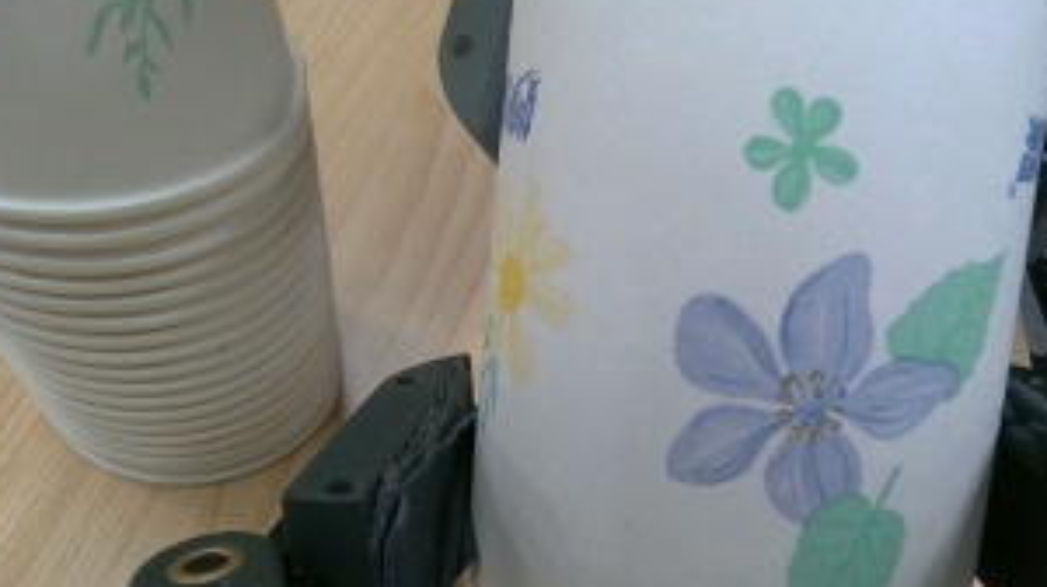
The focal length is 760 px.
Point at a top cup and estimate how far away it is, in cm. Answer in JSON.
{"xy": [95, 92], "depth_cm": 10.7}
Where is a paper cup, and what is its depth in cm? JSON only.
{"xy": [769, 145], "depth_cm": 6.2}
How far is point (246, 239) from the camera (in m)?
0.141
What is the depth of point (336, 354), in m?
0.207
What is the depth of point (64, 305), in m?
0.134
